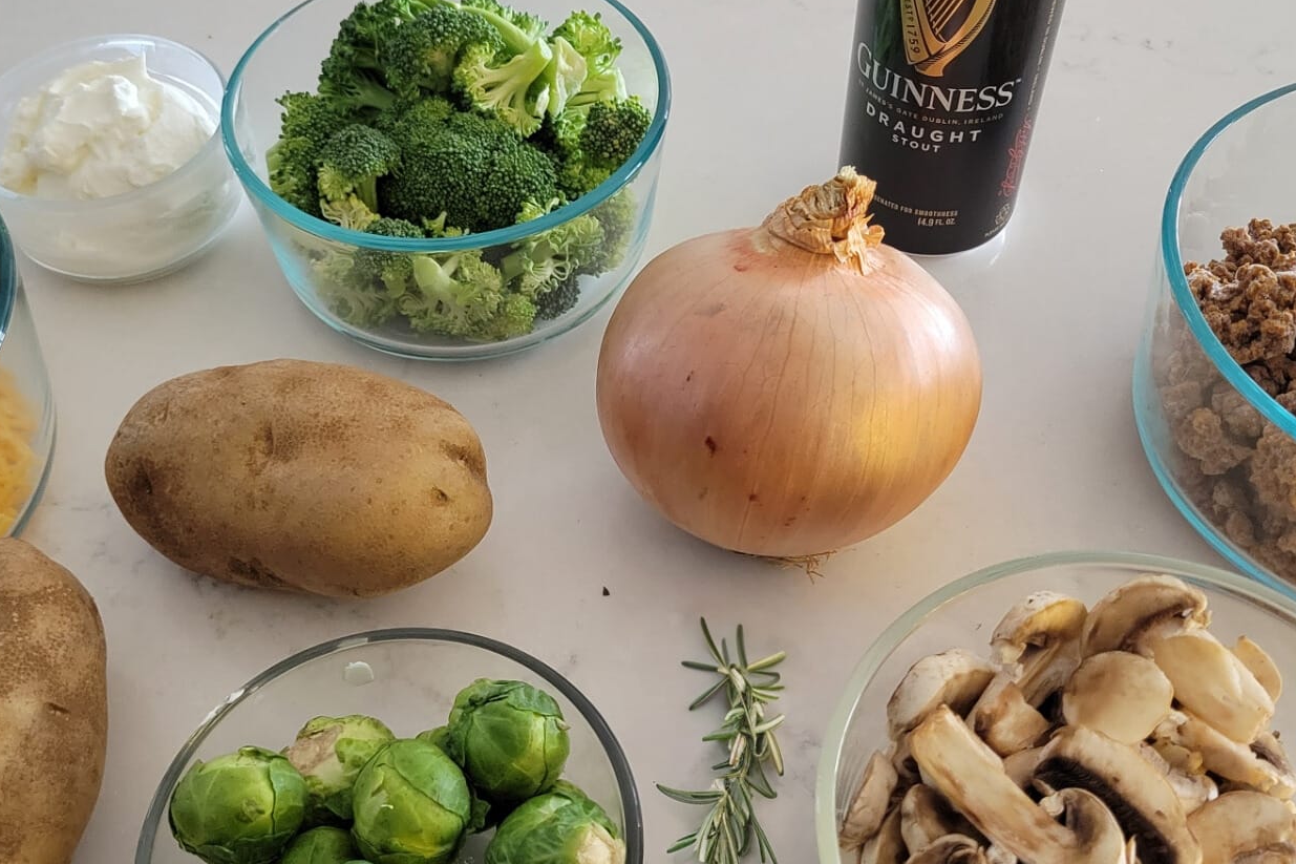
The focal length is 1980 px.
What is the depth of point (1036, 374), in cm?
60.2
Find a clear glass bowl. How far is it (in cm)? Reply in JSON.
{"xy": [407, 708], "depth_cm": 50.8}
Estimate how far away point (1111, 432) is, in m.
0.588
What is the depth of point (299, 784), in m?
0.455
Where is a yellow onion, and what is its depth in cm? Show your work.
Location: (788, 378)
Endpoints: (606, 438), (967, 322)
Size in pixels = sqrt((967 - 606)**2 + (438 - 322)**2) = 379 px
Actual size ~ 9.8 cm
Depth = focal length * actual size / size in pixels = 1980 * 9.8 / 379 = 51.2 cm
